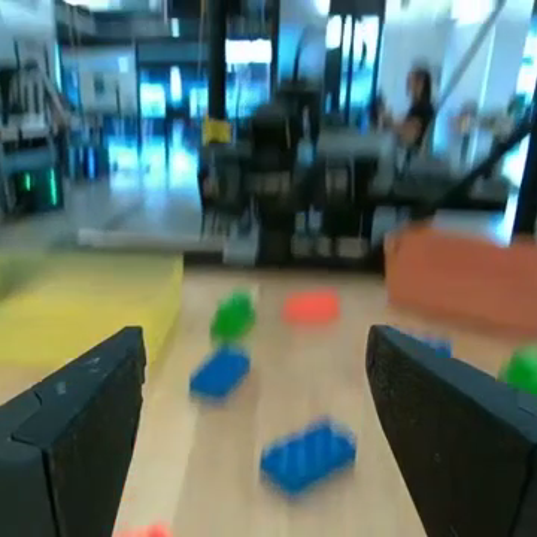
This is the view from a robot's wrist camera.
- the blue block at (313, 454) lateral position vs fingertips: 5.9 cm right
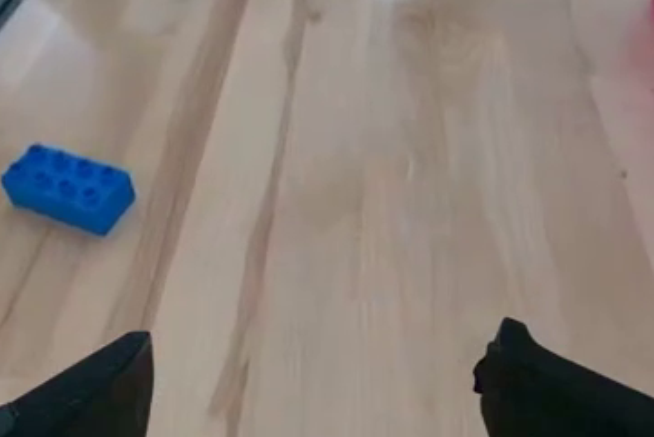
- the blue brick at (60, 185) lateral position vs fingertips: 11.0 cm left
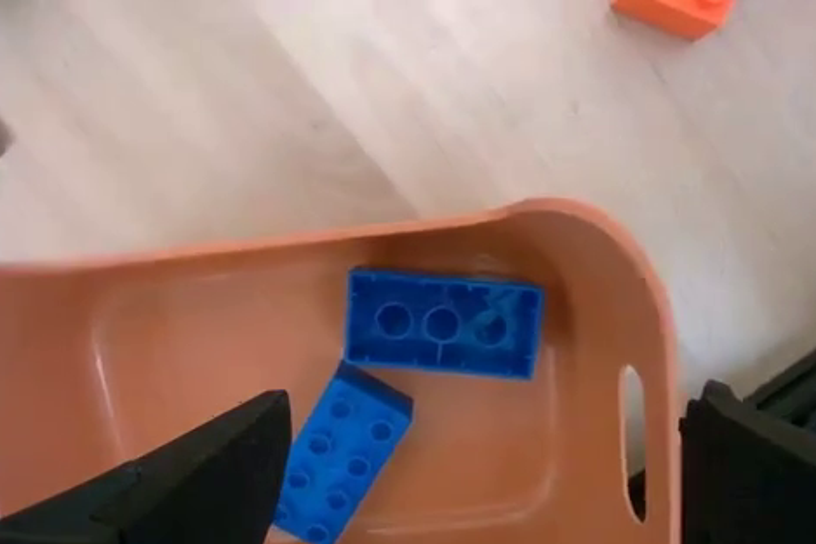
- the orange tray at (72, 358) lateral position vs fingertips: 14.0 cm left
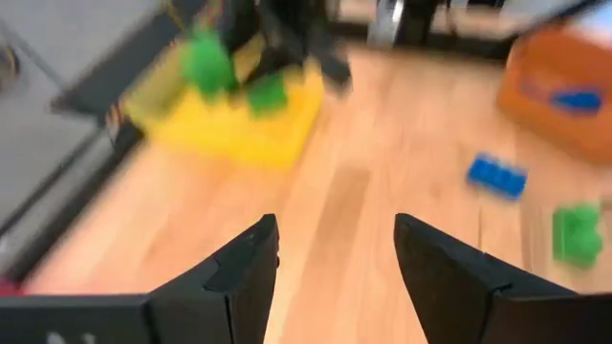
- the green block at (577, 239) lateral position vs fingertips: 27.1 cm right
